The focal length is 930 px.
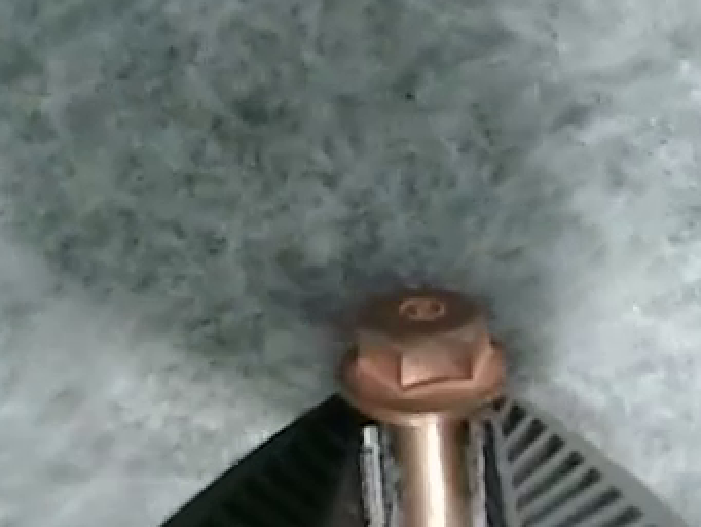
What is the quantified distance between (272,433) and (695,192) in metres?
0.065

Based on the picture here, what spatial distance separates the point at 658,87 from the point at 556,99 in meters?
0.014

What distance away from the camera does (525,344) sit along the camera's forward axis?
0.125 metres

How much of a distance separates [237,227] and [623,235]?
0.167 ft

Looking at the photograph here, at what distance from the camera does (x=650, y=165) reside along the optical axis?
0.120 metres

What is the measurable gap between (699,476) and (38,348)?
93mm

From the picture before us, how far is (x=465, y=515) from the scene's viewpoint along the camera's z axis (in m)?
0.112

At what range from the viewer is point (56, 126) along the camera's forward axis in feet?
0.376

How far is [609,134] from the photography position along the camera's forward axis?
11.9 centimetres

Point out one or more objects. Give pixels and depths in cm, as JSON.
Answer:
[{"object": "copper-coloured hex-head bolt", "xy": [426, 371], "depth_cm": 10.5}]

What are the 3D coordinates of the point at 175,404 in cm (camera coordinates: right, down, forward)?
(-2.3, 1.8, 12.4)

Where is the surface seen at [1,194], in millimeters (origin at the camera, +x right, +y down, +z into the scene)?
(-42, -8, 116)

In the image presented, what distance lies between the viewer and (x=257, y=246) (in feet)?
0.392

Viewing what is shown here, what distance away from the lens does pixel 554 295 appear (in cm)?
12.3

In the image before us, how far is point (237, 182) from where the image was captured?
4.62 inches
